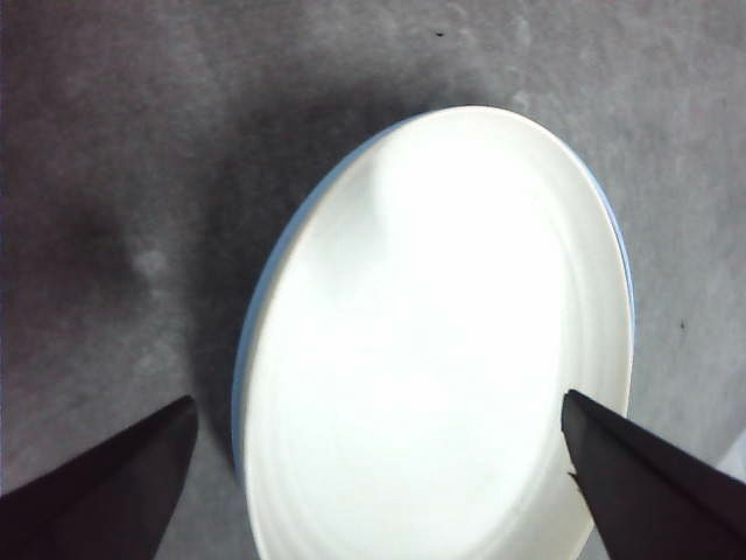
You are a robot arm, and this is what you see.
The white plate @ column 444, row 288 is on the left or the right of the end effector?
Right.

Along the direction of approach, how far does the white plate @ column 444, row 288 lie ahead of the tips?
0.097 m.

